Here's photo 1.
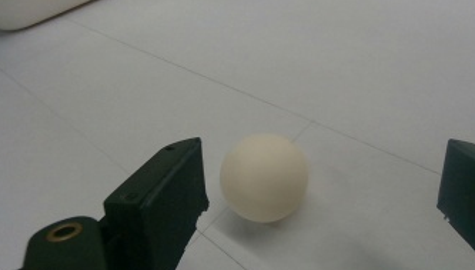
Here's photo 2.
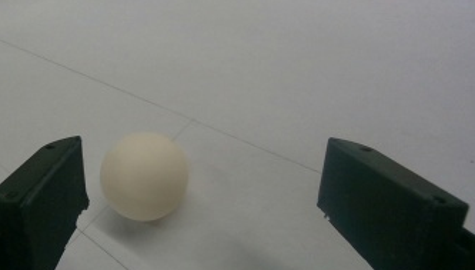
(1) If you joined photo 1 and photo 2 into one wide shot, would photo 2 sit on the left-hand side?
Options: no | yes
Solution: no
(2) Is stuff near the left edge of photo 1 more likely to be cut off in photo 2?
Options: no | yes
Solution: yes
